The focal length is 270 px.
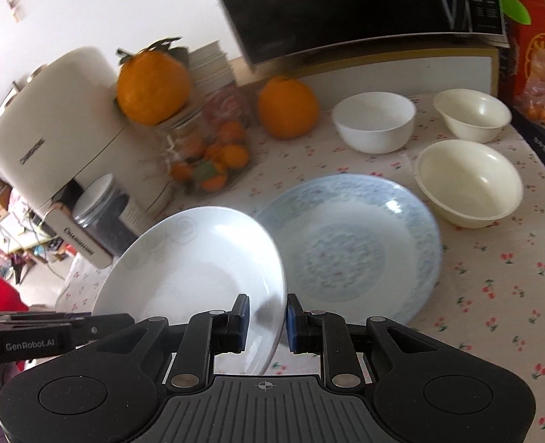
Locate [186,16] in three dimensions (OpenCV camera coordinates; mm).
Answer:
(-162, -401, 408)

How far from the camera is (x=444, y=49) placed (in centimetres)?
34.2

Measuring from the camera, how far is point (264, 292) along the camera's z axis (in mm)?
146

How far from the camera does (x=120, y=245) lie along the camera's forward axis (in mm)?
300

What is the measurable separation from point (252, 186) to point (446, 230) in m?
0.244

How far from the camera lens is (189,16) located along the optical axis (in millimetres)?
408

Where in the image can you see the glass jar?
(207,153)

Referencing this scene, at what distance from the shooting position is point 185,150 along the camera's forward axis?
0.350 metres

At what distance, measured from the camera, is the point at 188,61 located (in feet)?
1.082

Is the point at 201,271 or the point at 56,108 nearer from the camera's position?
the point at 201,271

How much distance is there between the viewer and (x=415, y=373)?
0.176ft

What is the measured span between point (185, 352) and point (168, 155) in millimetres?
324

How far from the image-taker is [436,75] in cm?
38.0

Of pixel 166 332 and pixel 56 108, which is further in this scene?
pixel 56 108

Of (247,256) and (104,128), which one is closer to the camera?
(247,256)

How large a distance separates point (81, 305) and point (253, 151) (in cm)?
36.6

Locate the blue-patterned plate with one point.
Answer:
(358,249)

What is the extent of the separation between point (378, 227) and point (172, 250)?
0.597ft

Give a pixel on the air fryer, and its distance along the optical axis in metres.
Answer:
(55, 134), 0.253 metres

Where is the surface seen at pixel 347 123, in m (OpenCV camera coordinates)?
(0.101, -0.133, 0.349)
